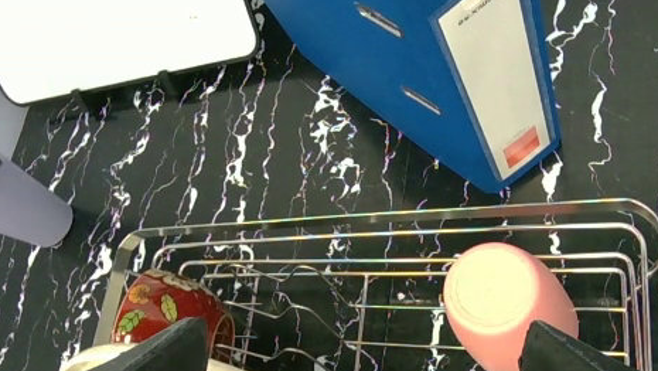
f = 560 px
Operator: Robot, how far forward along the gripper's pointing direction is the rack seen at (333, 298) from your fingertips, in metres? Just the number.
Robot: 0.211
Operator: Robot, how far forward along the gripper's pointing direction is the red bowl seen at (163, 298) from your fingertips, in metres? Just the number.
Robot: 0.162
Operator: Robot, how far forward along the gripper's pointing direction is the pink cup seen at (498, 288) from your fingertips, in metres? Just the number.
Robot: 0.099
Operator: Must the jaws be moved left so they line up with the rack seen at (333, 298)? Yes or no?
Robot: Yes.
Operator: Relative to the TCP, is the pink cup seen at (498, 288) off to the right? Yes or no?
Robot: Yes.
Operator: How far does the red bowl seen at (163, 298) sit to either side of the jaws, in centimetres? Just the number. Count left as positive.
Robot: 14.6
